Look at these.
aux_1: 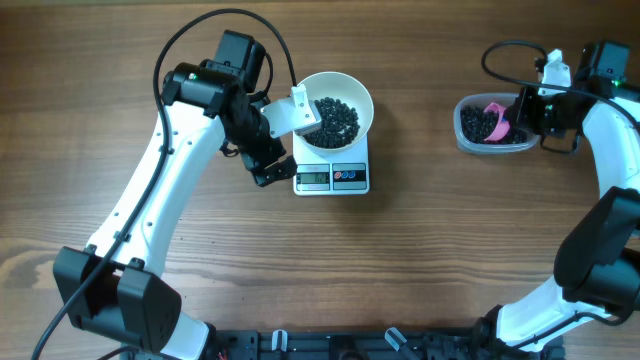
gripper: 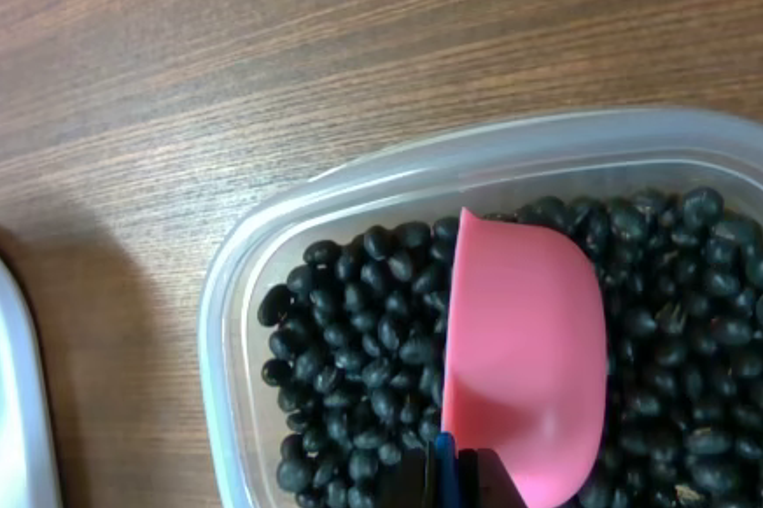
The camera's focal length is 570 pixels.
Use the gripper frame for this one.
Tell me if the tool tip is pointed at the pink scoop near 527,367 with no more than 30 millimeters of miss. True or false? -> true
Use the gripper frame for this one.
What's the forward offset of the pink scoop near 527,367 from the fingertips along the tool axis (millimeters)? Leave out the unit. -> 29
